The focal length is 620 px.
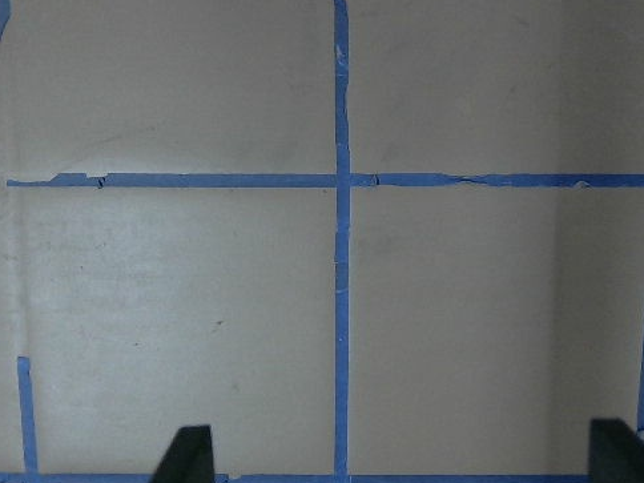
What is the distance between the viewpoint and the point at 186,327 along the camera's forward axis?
1.593 ft

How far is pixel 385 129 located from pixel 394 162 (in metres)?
0.03

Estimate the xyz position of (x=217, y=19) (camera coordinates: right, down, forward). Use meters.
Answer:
(-0.075, -0.160, 0.442)

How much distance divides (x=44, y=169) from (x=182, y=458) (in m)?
0.39

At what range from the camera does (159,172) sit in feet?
1.52

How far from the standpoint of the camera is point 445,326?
47.6 cm

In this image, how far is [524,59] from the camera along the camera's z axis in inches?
17.22

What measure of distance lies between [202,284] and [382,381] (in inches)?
6.21

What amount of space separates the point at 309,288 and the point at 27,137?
0.24 m

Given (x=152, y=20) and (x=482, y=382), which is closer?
(x=152, y=20)

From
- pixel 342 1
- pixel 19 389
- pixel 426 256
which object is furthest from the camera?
pixel 19 389

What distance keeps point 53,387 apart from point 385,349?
260 millimetres

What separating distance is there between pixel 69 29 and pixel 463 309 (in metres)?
0.36

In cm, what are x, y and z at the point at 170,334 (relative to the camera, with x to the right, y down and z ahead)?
(-11.6, 7.2, 48.7)

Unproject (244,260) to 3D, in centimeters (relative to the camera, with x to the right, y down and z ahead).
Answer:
(-5.9, 1.4, 47.4)

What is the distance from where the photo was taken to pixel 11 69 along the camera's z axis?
1.495ft

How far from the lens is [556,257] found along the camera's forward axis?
1.517 feet

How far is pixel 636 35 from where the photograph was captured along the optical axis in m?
0.43

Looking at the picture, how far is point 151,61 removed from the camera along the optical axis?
0.45 meters

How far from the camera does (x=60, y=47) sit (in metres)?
0.45

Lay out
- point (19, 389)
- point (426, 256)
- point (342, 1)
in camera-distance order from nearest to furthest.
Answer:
1. point (342, 1)
2. point (426, 256)
3. point (19, 389)

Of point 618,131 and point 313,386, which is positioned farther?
point 313,386
